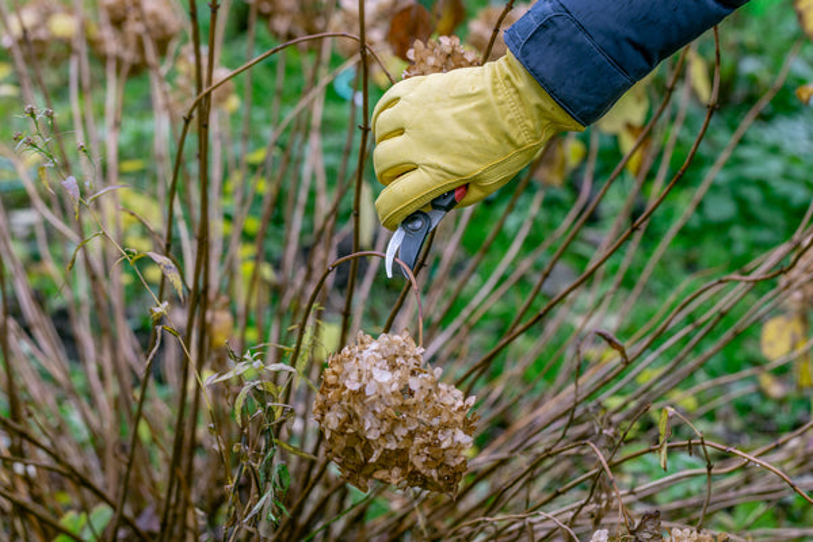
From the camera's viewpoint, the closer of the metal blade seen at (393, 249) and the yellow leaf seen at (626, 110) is the metal blade.
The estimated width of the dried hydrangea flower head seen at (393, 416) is 12.8 centimetres.
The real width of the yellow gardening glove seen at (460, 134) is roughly 11.1 centimetres.
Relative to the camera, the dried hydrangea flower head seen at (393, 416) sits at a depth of 76.6 centimetres.
